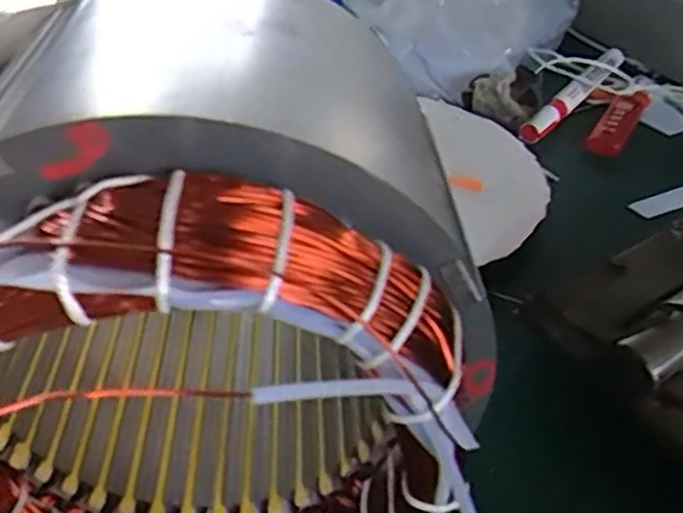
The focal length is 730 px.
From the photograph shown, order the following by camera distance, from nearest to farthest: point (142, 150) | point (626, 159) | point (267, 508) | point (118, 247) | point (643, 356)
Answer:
point (118, 247) < point (142, 150) < point (267, 508) < point (643, 356) < point (626, 159)

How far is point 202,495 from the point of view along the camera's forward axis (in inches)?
8.74

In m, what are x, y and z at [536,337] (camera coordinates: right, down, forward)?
(0.077, 0.032, 0.286)

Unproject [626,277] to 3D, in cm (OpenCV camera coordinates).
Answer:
(12.2, 0.9, 31.1)

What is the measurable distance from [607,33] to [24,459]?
20.01 inches

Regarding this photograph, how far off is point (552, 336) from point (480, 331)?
0.112m

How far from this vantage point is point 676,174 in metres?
0.429

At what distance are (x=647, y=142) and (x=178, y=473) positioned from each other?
0.383 metres

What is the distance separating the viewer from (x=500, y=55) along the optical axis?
45.5 centimetres

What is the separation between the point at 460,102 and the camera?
46.7 centimetres

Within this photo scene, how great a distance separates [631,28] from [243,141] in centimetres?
47.3

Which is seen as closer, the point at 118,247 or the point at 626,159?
the point at 118,247

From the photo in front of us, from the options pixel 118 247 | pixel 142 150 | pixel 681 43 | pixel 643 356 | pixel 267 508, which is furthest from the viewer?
pixel 681 43

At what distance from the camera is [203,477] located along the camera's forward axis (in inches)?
8.75

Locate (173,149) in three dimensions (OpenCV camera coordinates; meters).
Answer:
(-0.035, -0.023, 0.154)

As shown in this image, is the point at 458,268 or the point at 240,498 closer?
the point at 458,268

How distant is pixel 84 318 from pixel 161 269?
0.057ft

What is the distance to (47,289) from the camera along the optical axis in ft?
0.419

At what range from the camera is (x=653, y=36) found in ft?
1.746

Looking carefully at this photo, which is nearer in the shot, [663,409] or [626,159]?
[663,409]

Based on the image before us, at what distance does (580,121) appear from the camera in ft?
1.584

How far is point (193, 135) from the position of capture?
150 mm

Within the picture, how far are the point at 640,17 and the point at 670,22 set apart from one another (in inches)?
0.81
